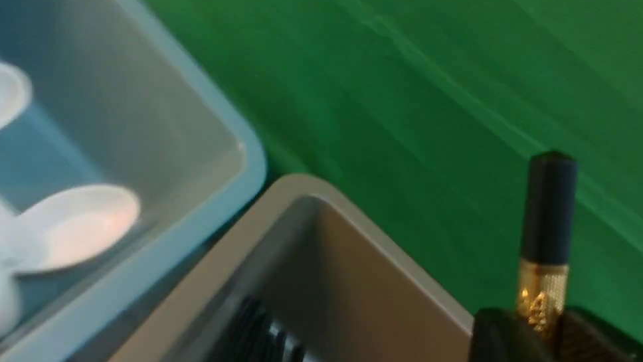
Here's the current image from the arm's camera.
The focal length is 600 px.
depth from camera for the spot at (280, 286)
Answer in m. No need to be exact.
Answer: Depth: 0.36 m.
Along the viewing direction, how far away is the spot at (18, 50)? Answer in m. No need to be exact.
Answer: That's 0.34 m.
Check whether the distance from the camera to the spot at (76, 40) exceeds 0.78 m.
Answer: No
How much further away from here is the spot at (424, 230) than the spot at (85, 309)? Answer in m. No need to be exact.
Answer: I'd say 0.11 m.
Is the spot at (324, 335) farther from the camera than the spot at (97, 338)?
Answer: Yes
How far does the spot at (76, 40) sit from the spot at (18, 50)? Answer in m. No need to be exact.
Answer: That's roughly 0.05 m.
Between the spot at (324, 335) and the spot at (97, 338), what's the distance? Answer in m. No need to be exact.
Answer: I'd say 0.17 m.
